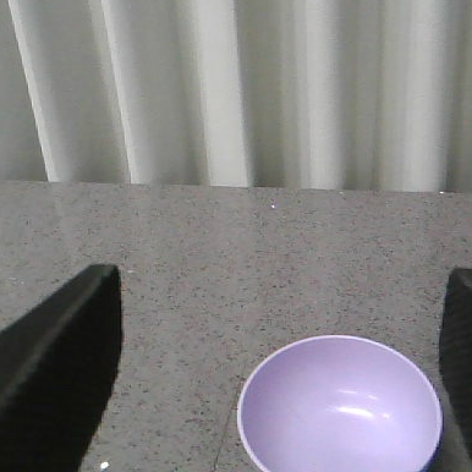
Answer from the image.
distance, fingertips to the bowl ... 36.9 cm
